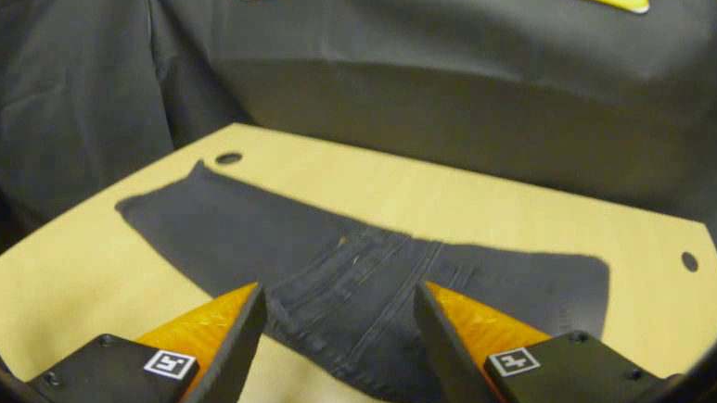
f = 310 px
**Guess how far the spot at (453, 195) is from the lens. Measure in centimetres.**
47.4 centimetres.

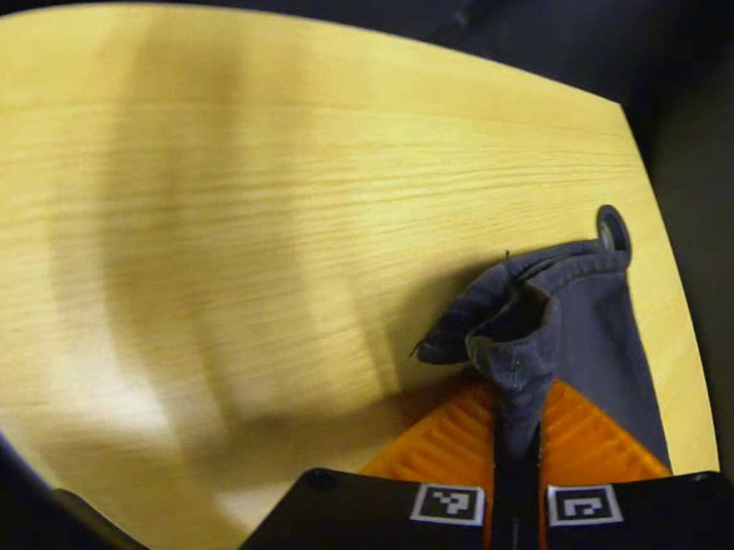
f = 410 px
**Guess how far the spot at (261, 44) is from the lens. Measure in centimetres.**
13.7 centimetres.

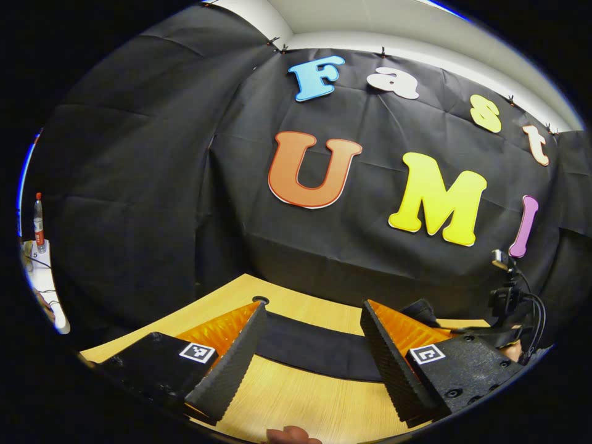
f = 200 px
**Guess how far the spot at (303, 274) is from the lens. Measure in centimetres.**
66.1 centimetres.

